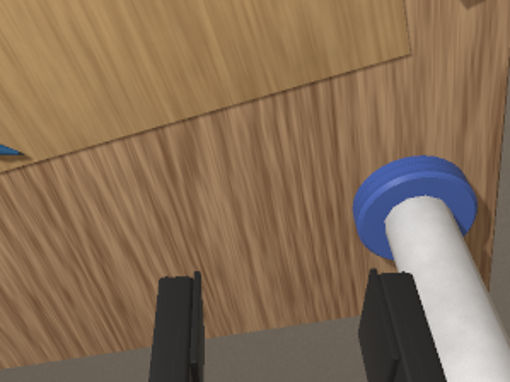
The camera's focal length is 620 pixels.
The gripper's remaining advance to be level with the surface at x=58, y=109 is 28.3 centimetres.
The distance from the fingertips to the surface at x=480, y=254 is 44.8 centimetres.
